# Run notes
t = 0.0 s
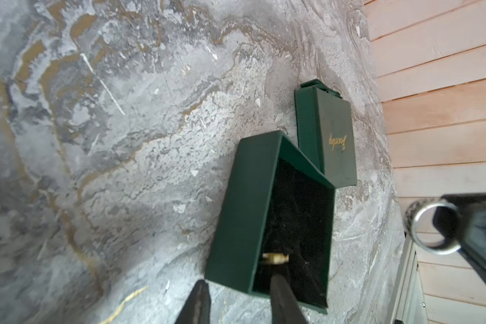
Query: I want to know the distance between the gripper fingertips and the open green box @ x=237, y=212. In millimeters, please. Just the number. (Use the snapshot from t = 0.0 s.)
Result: 46
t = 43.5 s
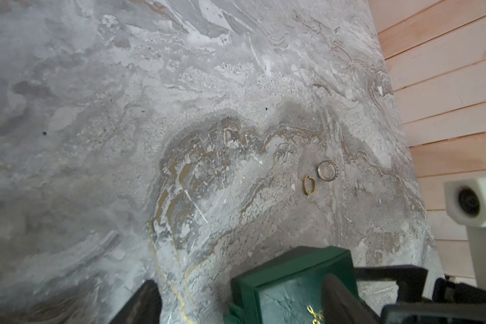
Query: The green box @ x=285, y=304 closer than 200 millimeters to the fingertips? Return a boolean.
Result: true
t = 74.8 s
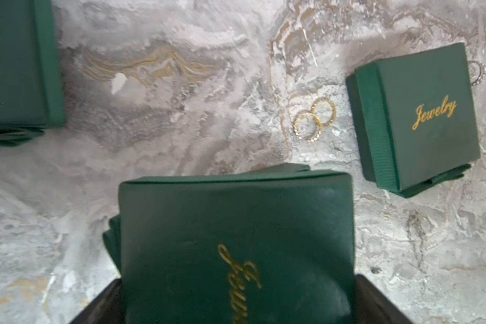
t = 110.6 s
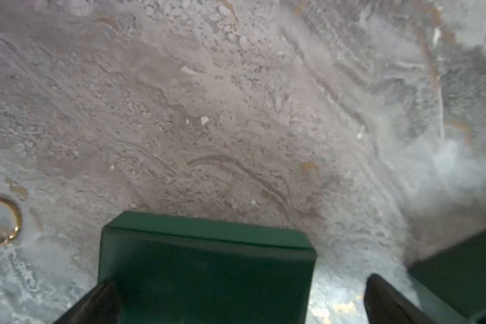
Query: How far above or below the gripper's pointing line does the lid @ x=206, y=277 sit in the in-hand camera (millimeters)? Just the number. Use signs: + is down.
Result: -6
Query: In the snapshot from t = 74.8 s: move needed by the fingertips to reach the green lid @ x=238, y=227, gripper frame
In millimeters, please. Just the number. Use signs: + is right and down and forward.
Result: -1, -30, -2
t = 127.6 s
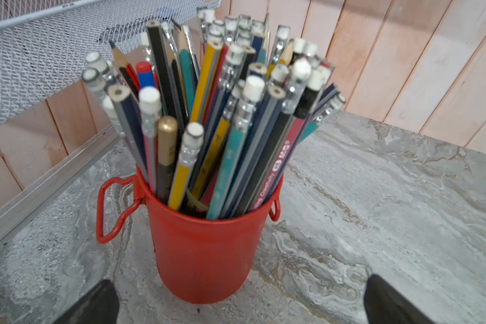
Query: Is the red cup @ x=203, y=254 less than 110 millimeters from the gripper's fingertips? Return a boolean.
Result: true
